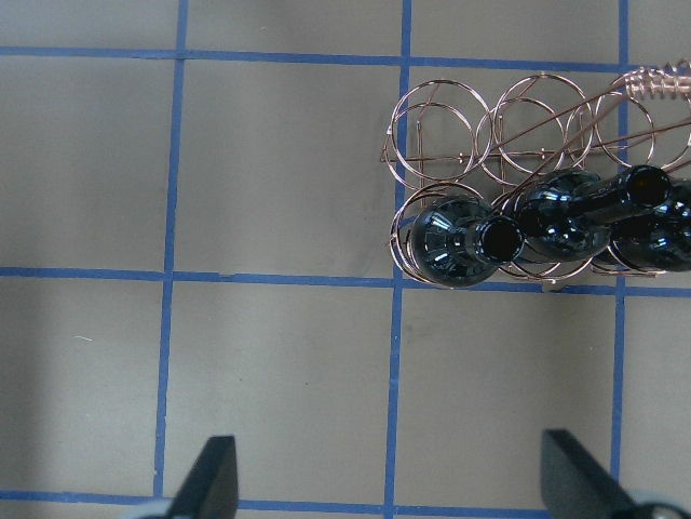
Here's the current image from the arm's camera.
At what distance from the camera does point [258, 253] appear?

About 53.5 centimetres from the camera.

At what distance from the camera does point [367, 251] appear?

About 53.5 centimetres from the camera.

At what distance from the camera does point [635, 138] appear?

About 53.6 centimetres from the camera.

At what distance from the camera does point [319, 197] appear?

About 53.6 centimetres from the camera.

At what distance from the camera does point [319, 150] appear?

About 53.7 centimetres from the camera.

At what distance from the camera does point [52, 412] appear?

About 53.1 centimetres from the camera.

